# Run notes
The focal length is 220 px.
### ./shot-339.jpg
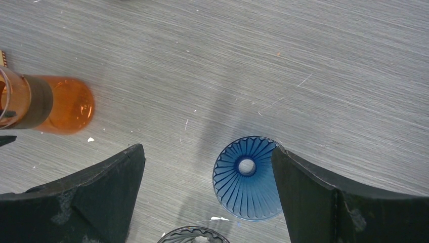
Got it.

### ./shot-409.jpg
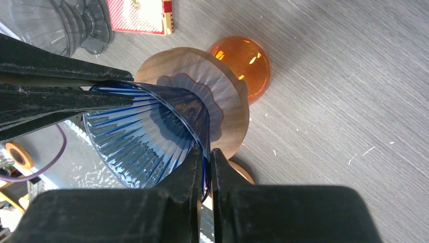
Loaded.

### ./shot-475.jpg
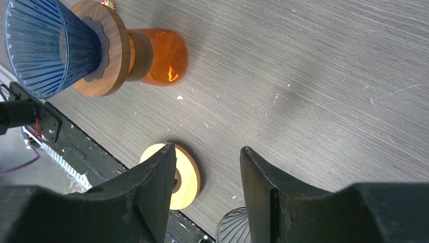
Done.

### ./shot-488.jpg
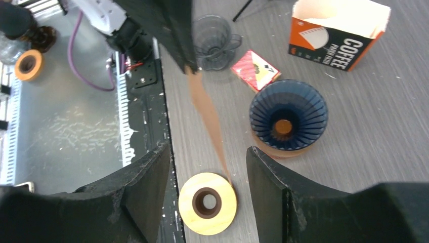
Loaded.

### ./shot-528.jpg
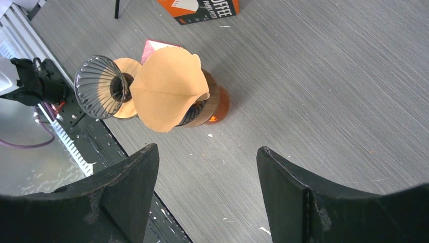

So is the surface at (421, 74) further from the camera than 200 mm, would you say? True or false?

True

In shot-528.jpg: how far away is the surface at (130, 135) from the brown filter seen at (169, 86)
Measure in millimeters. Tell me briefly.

Somewhere around 308 mm.

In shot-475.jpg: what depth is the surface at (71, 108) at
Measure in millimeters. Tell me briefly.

Close to 487 mm.

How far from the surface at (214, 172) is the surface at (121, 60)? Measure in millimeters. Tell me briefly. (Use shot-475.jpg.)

Just about 225 mm.

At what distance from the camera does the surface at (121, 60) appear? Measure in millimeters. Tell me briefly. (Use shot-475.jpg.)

Somewhere near 218 mm.

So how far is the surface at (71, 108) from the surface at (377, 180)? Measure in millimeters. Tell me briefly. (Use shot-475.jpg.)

I get 575 mm.

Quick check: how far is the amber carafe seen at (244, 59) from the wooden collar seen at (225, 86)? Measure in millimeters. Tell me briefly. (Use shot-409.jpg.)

Around 117 mm, point to point.

